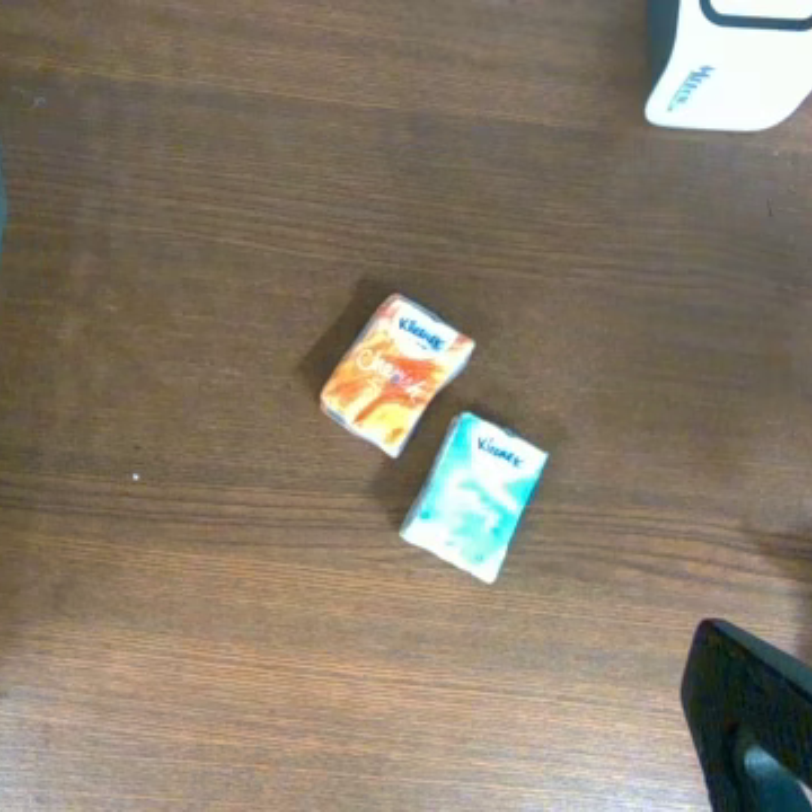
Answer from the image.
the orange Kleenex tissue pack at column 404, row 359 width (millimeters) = 50
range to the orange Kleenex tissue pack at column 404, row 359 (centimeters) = 39.8
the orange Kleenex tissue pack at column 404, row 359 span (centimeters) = 7.8
